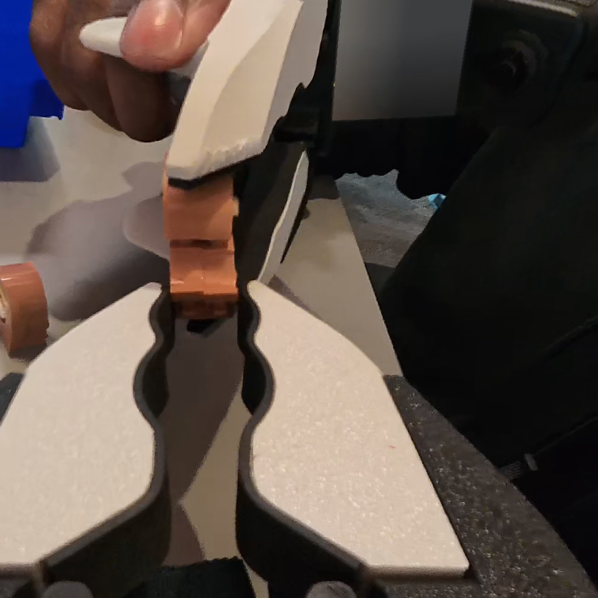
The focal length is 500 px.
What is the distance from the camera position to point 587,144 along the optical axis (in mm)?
316

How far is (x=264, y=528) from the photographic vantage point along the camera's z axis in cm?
6.7

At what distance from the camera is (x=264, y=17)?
11.8cm

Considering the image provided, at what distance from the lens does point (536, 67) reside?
19.9cm

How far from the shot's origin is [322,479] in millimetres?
74

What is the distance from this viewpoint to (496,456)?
0.299 meters

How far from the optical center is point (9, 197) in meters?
0.261

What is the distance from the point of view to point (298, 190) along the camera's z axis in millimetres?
191

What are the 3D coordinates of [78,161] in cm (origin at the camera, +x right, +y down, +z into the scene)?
(-14.6, -8.9, 31.1)

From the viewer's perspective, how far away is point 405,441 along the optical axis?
83 mm

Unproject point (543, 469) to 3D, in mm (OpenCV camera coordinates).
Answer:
(118, 88, 277)

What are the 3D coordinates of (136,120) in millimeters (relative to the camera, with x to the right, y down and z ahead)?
(-63, -66, 185)
